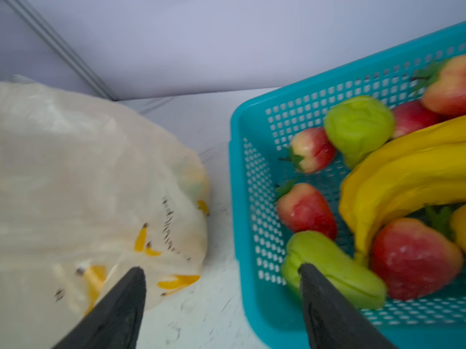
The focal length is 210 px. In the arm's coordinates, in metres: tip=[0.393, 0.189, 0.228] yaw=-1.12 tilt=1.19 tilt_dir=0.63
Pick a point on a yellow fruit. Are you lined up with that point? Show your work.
Yellow fruit: pixel (441, 133)
Spot straight below the gripper: (278, 307)
Error right in the image ≈ 0.187 m
Error up in the image ≈ 0.127 m
Image right, in the arm's axes = (cos(yaw), sin(yaw)) = (cos(-1.12), sin(-1.12)) = (0.436, -0.900)
Image up, in the arm's axes = (-sin(yaw), cos(yaw)) = (0.900, 0.436)
Move = error right * image right + error up * image up = 0.187 * (0.436, -0.900) + 0.127 * (0.900, 0.436) = (0.196, -0.113) m
New position = tip + move = (0.393, 0.189) + (0.196, -0.113) = (0.589, 0.076) m
Distance to move = sqrt(0.196^2 + (-0.113)^2) = 0.226 m
Lined up (within 0.02 m)? 0.226 >= 0.02, so no
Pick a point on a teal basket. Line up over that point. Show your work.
Teal basket: pixel (428, 322)
Spot straight below the gripper: (278, 307)
Error right in the image ≈ 0.103 m
Error up in the image ≈ -0.012 m
Image right, in the arm's axes = (cos(yaw), sin(yaw)) = (cos(-1.12), sin(-1.12)) = (0.436, -0.900)
Image up, in the arm's axes = (-sin(yaw), cos(yaw)) = (0.900, 0.436)
Move = error right * image right + error up * image up = 0.103 * (0.436, -0.900) + (-0.012) * (0.900, 0.436) = (0.034, -0.098) m
New position = tip + move = (0.393, 0.189) + (0.034, -0.098) = (0.427, 0.091) m
Distance to move = sqrt(0.034^2 + (-0.098)^2) = 0.104 m
Lined up already (within 0.02 m)? 0.104 >= 0.02, so no
